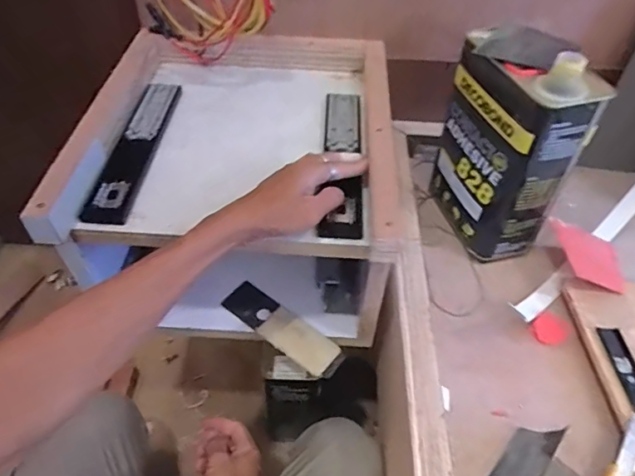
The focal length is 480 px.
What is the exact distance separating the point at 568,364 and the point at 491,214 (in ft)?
0.63

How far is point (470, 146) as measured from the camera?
0.59 m

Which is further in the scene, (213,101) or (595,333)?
(213,101)

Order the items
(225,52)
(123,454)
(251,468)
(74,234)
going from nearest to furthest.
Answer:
1. (74,234)
2. (251,468)
3. (123,454)
4. (225,52)

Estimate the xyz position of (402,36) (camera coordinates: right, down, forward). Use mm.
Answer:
(127, -301, 711)

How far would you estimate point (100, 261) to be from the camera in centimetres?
51.9

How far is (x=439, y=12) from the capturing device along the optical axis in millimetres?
690

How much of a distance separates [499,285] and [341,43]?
1.355 ft

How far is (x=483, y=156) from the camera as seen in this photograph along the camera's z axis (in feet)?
1.88

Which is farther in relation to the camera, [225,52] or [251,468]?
[225,52]

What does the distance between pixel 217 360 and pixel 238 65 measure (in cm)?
56.1

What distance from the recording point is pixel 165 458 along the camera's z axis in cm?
83.1

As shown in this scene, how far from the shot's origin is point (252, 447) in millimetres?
555

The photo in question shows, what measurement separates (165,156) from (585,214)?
24.19 inches

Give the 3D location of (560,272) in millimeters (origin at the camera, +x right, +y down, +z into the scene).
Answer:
(324, 46, 636)

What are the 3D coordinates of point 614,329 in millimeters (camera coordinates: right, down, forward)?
(343, 105, 551)

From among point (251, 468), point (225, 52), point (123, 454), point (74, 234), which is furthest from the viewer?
point (225, 52)

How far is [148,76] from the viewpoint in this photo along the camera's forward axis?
698 millimetres

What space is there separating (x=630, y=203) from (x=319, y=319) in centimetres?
44.6

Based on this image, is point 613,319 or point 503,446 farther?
point 613,319

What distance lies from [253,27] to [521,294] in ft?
1.61

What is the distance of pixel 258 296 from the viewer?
0.67 metres

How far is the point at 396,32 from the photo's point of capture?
0.71m
